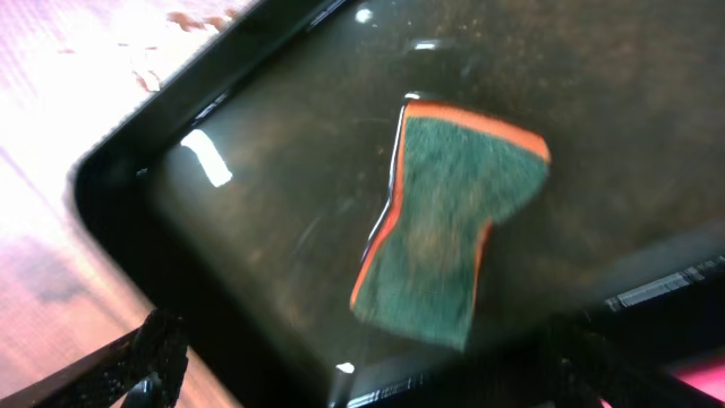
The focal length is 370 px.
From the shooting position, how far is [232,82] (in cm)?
15.9

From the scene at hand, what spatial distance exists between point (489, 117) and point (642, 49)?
56 mm

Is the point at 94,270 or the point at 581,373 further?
the point at 94,270

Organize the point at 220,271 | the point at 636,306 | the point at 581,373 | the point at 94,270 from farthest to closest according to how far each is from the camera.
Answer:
1. the point at 94,270
2. the point at 220,271
3. the point at 636,306
4. the point at 581,373

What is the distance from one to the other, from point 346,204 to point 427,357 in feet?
0.306

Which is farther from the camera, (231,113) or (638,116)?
(231,113)

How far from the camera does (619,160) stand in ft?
0.474

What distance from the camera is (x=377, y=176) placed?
16.3 cm

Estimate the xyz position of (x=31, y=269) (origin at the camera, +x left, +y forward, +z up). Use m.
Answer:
(0.207, 0.227, -0.040)

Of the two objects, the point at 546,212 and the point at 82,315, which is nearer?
the point at 546,212

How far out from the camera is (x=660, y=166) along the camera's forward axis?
14.2 cm

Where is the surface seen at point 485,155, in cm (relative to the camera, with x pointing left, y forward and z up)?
(-4.2, 12.5, 1.7)

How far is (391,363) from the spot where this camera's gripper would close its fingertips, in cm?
11.6

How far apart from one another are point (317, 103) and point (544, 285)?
0.131 m

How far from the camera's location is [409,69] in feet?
0.481

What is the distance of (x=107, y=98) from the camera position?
17.7cm

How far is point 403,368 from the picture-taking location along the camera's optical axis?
0.198 meters

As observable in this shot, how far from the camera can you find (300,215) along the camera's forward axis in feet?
0.579

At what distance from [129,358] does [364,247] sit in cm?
11.4

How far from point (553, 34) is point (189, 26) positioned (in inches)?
5.82

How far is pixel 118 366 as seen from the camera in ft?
0.233

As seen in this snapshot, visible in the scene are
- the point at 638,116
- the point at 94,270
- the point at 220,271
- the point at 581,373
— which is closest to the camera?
the point at 581,373

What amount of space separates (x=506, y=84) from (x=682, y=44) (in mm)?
59

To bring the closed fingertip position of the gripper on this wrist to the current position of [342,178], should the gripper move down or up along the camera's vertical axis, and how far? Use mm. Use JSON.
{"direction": "up", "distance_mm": 46}

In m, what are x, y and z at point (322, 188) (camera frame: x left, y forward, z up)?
(0.019, 0.170, 0.008)

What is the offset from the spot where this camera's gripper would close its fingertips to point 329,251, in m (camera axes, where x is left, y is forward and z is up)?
(0.016, 0.085, 0.011)

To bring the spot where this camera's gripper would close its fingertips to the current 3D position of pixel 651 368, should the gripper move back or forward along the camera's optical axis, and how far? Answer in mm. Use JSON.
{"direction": "back", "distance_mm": 30}
